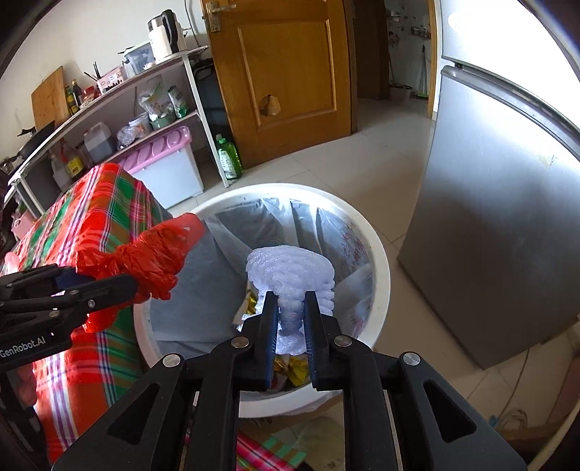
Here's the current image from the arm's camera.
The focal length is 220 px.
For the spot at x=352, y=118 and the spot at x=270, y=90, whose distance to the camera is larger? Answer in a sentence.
Of the pair the spot at x=352, y=118 and the spot at x=270, y=90, the one farther out is the spot at x=352, y=118.
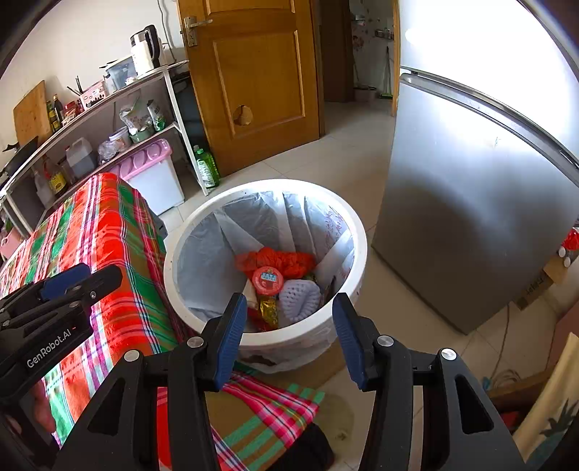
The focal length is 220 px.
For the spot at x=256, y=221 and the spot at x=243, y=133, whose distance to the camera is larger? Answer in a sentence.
Of the pair the spot at x=256, y=221 and the spot at x=243, y=133, the one farther out is the spot at x=243, y=133.
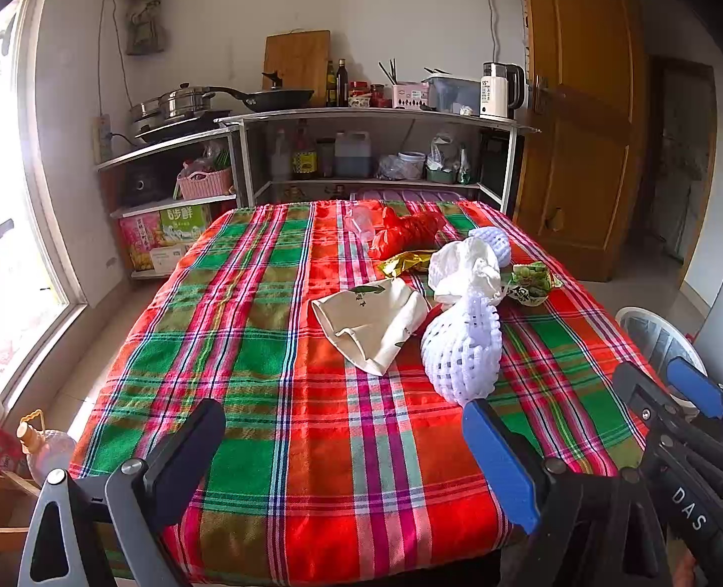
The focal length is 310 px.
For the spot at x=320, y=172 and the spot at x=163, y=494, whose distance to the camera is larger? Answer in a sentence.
Of the pair the spot at x=320, y=172 and the spot at x=163, y=494, the one farther out is the spot at x=320, y=172.
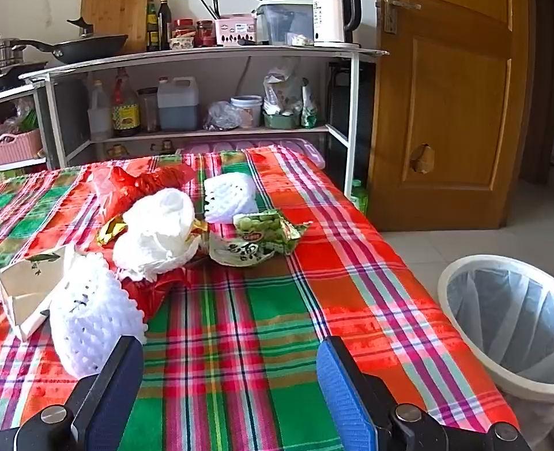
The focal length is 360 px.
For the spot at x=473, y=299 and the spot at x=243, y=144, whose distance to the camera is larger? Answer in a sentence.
Of the pair the spot at x=473, y=299 and the spot at x=243, y=144, the one farther out is the spot at x=243, y=144.
